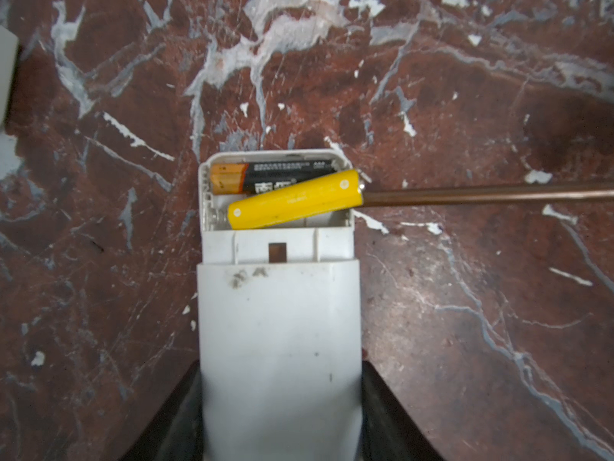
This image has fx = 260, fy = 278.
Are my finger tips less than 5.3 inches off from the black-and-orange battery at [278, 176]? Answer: yes
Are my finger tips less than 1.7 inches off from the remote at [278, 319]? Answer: yes
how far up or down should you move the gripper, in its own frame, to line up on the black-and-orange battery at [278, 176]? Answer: up 2.5 inches
